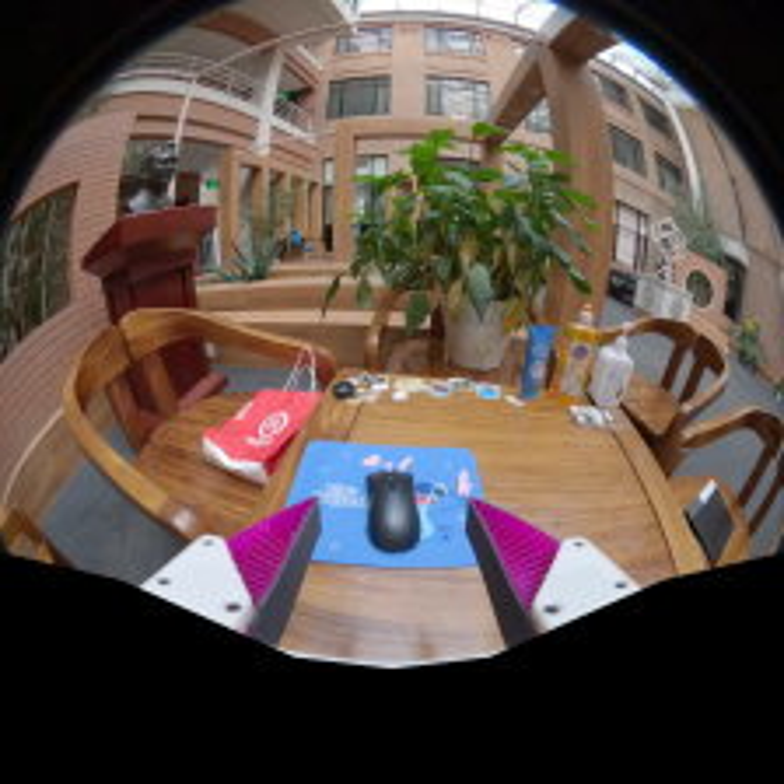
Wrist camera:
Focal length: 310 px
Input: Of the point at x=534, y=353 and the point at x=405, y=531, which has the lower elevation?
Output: the point at x=405, y=531
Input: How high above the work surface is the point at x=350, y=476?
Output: 0.0 inches
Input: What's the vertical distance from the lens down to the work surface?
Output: 12.5 inches
